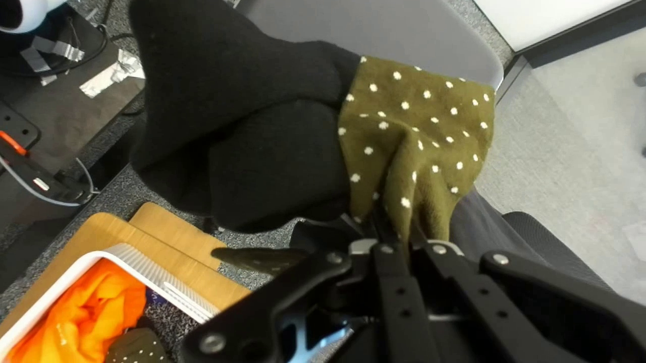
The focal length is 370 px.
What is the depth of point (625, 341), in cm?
9.1
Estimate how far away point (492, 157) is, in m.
1.696
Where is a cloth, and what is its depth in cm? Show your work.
Pixel: (419, 130)
Edges: (339, 136), (479, 172)
Size in pixels = sqrt((479 - 339)^2 + (172 - 136)^2) = 145 px
Actual size ≈ 6.7 cm
Depth = focal length * actual size / size in pixels = 370 * 6.7 / 145 = 17.1 cm
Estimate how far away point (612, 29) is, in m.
1.380
